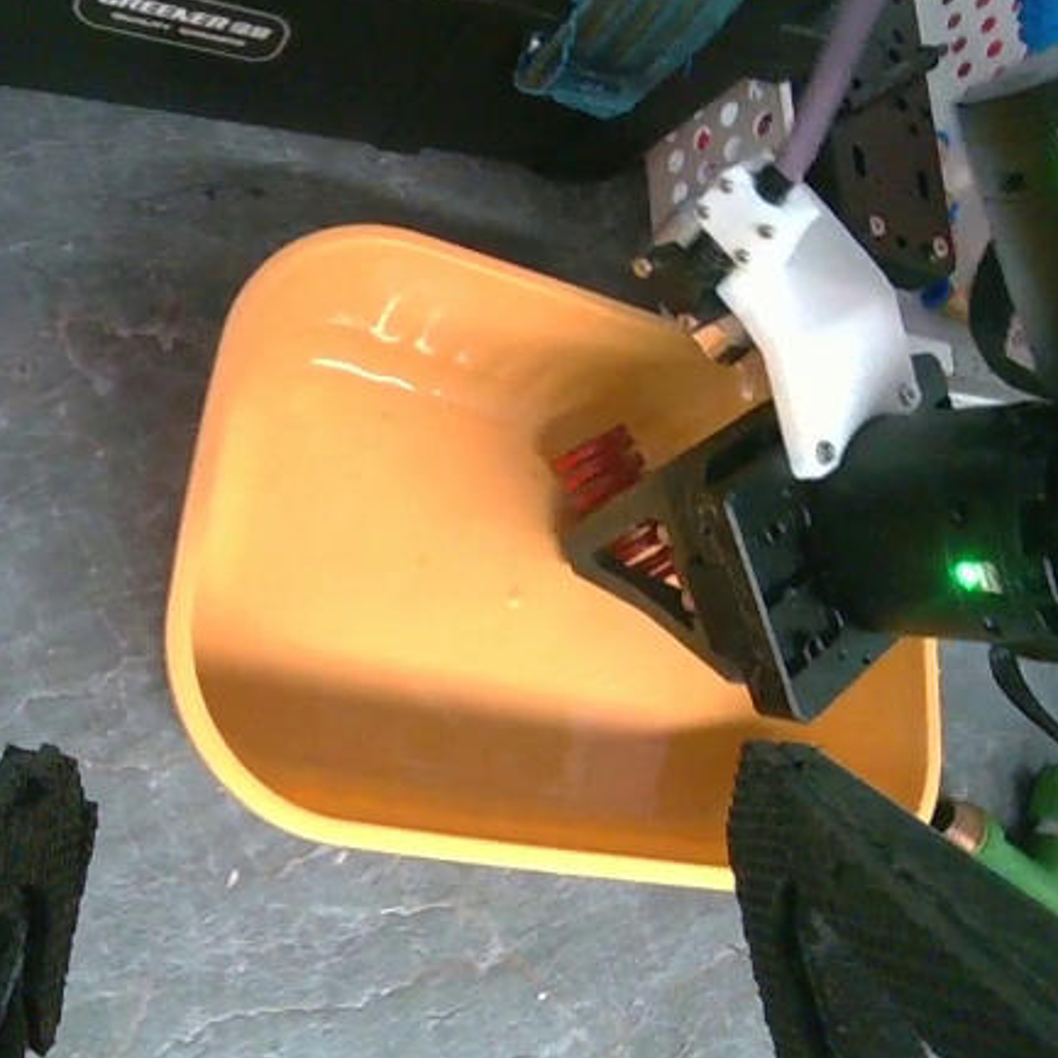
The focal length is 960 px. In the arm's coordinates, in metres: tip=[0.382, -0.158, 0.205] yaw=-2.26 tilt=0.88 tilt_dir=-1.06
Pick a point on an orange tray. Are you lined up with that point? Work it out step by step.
Orange tray: pixel (404, 682)
Where the gripper would land if lowered straight down: (151, 849)
Offset right in the image ≈ 0.074 m
Offset up in the image ≈ 0.050 m
Image right, in the arm's axes = (cos(yaw), sin(yaw)) = (cos(-2.26), sin(-2.26)) = (-0.636, -0.772)
Image up, in the arm's axes = (-sin(yaw), cos(yaw)) = (0.772, -0.636)
Move = offset right * image right + offset up * image up = 0.074 * (-0.636, -0.772) + 0.050 * (0.772, -0.636) = (-0.008, -0.089) m
New position = tip + move = (0.382, -0.158) + (-0.008, -0.089) = (0.374, -0.247) m
Length of the move = sqrt((-0.008)^2 + (-0.089)^2) = 0.089 m
Lined up (within 0.02 m)? 0.089 >= 0.02, so no
